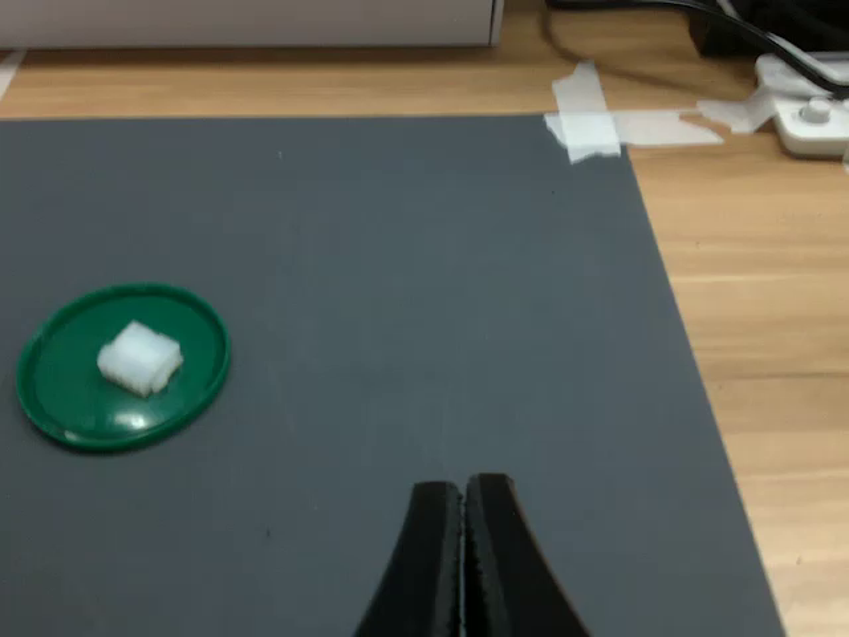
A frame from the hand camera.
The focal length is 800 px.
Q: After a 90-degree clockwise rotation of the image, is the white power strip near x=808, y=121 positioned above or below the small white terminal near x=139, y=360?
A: below
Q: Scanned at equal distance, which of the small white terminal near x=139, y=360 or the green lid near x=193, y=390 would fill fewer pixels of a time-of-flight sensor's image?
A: the small white terminal
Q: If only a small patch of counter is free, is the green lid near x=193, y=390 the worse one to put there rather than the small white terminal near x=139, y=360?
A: yes
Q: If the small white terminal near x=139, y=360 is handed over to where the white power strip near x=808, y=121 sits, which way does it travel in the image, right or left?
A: right
